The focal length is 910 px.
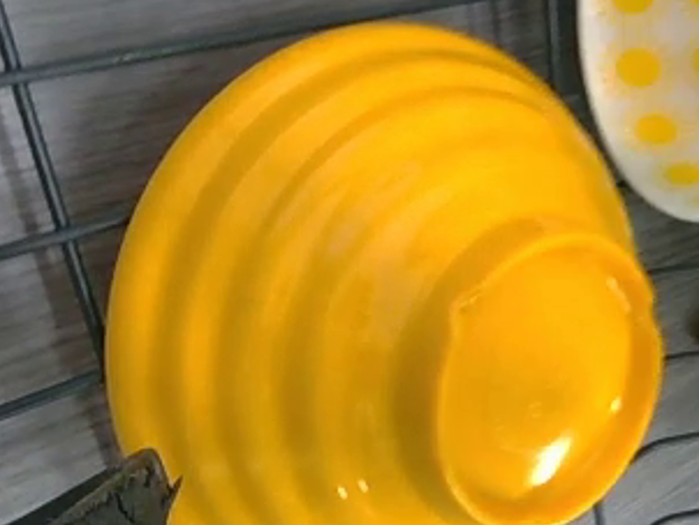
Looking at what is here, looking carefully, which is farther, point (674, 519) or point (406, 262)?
point (674, 519)

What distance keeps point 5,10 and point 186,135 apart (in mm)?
41

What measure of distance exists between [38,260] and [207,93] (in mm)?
47

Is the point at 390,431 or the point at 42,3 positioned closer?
the point at 390,431

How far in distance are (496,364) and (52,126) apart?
9.5 centimetres

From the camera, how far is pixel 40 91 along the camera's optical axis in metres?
0.181

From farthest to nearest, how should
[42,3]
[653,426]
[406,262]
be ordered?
[653,426] > [42,3] > [406,262]

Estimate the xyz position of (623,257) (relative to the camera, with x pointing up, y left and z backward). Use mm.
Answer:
(1, -51, -165)

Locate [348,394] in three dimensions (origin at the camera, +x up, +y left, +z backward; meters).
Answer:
(-0.022, 0.000, -0.151)

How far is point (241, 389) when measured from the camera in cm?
15.4

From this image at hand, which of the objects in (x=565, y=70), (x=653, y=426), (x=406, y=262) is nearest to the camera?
(x=406, y=262)

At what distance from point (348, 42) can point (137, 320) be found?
62mm

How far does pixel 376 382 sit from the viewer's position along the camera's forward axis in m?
0.151

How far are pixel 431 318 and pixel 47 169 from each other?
0.081m

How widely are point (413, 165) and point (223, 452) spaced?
59 millimetres

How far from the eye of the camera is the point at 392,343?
0.492 feet

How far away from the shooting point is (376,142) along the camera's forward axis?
158 millimetres

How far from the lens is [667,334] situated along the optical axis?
0.924 feet

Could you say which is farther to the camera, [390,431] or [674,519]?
[674,519]

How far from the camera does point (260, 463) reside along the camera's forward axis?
0.514ft

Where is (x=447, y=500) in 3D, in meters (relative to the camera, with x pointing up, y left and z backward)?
(-0.041, -0.017, -0.151)

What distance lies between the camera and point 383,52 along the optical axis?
0.172 m

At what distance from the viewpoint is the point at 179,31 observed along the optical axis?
7.55 inches
